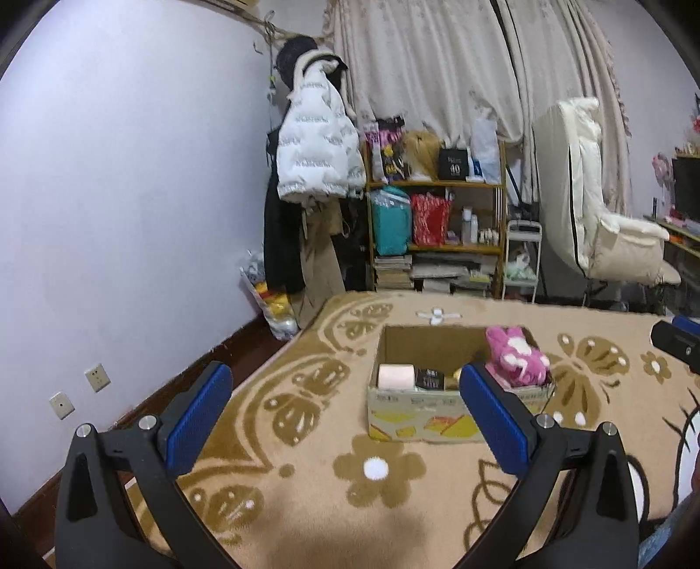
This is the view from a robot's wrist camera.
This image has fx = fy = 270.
Operator: Point (492,258) or point (149,348): which one is nearer the camera?
Robot: Point (149,348).
Operator: Compute the depth of point (243,129) in camera coordinates. Measure in m.
Robot: Approx. 1.2 m.
Operator: How much distance separates the camera from point (223,117) (m)?
Robot: Approx. 1.1 m.
Operator: How far from the camera would you say point (517,247) is (m)?
Robot: Approx. 1.3 m.
Operator: Along the viewing direction, how far away is point (321,253) (m)?
Robot: Approx. 1.3 m.
Operator: What's the depth of point (232,143) in this frame (m)?
Robot: Approx. 1.2 m.
Operator: Judging from the image, how far is point (223,117) from point (321,253) (m)?
Robot: Approx. 0.9 m.
Operator: Roughly how far is point (149,348) from point (517,247) in the actual scene (m)?
Robot: Approx. 1.9 m.
